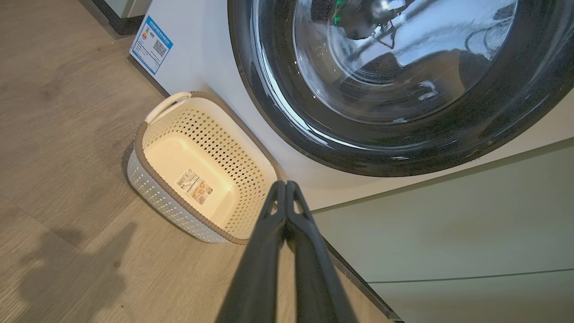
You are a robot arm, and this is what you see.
1. Is it point (437, 215) or point (56, 199) that's closer to the camera?
Point (56, 199).
2. Let me know the depth of point (184, 308).
420 mm.
3. What's the as-the-crow-flies distance from point (527, 172) to point (184, 308)?
I get 681 mm.
4. how far away is point (56, 199) from point (210, 169)
They're about 292 mm apart.
5. What is the depth value of point (527, 172)?
364 mm or so.
